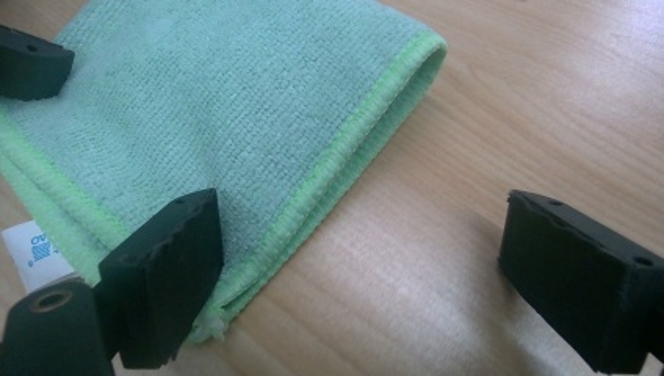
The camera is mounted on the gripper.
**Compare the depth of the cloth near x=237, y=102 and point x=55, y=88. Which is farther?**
Point x=55, y=88 sits farther back.

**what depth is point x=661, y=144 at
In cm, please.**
It's roughly 11.6cm from the lens.

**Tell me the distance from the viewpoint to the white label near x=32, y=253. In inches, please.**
3.8in.

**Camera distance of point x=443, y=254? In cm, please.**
That's 10.1cm.

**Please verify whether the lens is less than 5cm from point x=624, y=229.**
no

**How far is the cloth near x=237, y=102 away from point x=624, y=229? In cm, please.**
It comes to 12.2cm.

